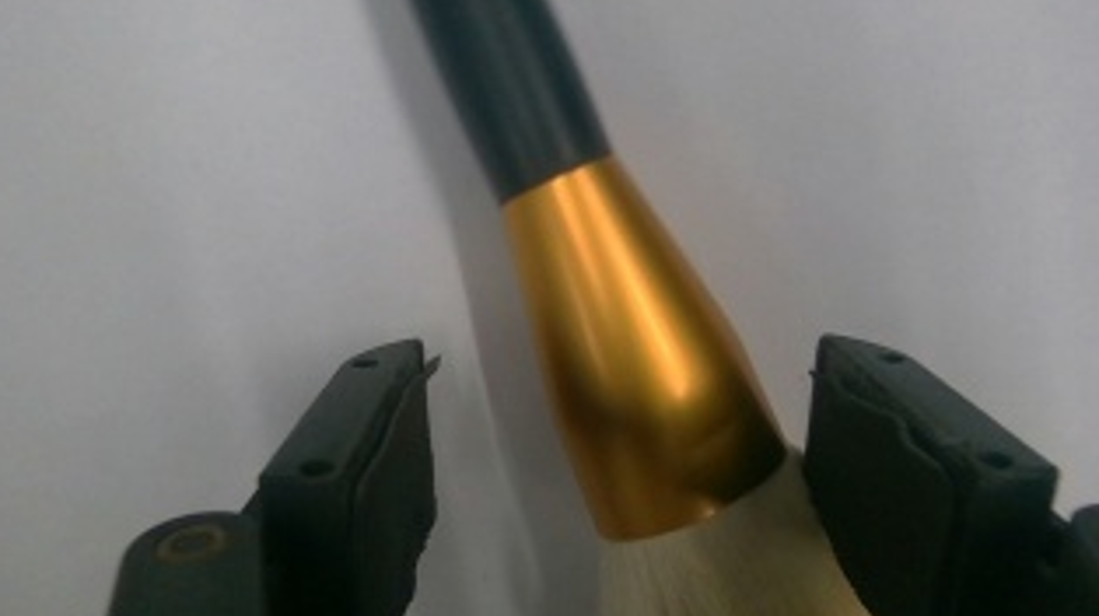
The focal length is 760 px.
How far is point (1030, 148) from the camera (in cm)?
12.5
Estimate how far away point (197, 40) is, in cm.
10.0
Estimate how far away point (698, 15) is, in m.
0.112
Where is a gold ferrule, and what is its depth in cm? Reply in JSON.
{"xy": [673, 439], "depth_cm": 8.3}
